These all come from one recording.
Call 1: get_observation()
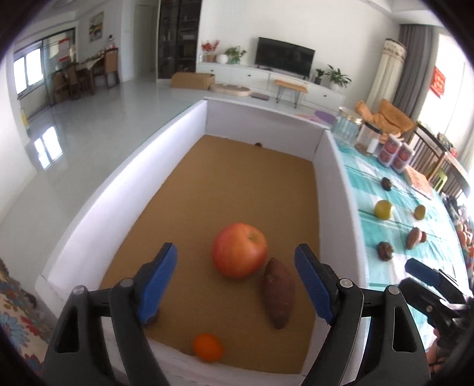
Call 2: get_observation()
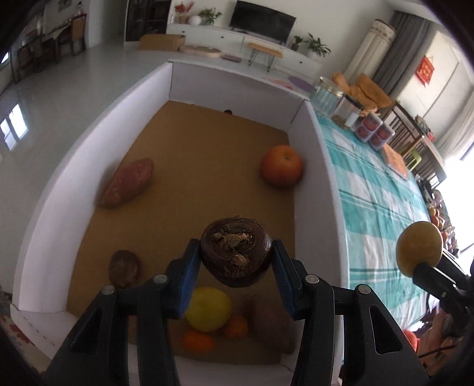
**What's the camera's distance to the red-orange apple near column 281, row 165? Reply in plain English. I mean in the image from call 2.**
From the look of it, the red-orange apple near column 281, row 165 is 25.5 centimeters from the camera.

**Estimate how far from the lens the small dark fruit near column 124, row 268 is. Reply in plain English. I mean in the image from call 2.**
From where the picture was taken, the small dark fruit near column 124, row 268 is about 15.4 centimeters away.

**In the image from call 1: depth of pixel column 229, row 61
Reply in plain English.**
The camera sees pixel column 229, row 61 at a depth of 229.1 centimeters.

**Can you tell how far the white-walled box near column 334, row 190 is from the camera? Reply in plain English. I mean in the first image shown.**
The white-walled box near column 334, row 190 sits 25.1 centimeters from the camera.

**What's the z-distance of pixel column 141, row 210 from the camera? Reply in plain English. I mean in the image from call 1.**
Pixel column 141, row 210 lies at roughly 25.9 centimeters from the camera.

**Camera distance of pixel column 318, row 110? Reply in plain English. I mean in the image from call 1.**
From the look of it, pixel column 318, row 110 is 234.7 centimeters from the camera.

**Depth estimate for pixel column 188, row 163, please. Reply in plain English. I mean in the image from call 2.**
Pixel column 188, row 163 sits 26.9 centimeters from the camera.

